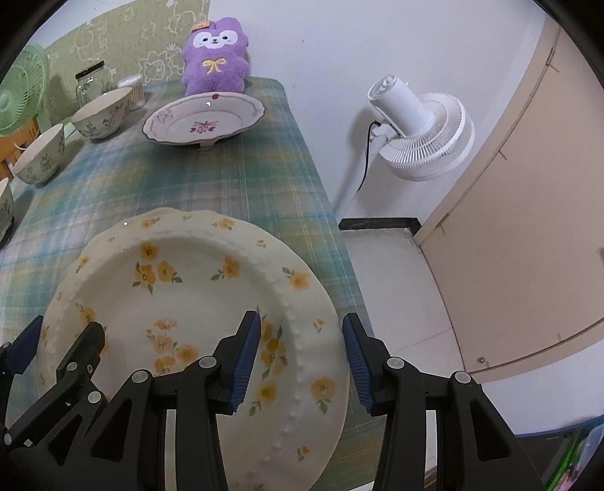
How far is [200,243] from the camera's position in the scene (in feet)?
0.45

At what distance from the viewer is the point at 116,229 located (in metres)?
0.13

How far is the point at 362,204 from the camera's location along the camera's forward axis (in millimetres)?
1020

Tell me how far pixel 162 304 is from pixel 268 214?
0.417ft

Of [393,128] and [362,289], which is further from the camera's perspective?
[362,289]

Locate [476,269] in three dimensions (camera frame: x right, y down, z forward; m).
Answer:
(0.802, 0.046, 0.837)

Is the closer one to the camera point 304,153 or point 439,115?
point 304,153

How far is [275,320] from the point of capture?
4.67 inches

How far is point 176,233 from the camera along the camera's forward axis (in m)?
0.14

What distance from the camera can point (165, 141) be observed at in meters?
0.21

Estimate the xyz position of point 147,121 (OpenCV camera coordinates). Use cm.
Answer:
(-21.7, -19.6, 23.4)

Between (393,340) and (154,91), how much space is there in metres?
1.21

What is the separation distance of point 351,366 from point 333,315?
0.03 meters

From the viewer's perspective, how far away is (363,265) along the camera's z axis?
3.582 feet

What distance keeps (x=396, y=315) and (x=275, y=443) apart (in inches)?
40.56

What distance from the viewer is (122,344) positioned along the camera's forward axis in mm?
111

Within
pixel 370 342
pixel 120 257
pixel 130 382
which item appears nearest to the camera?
pixel 130 382

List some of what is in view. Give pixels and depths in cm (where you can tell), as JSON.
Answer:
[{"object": "beige door", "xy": [529, 211]}, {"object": "white fan", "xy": [419, 132], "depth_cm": 44.3}]
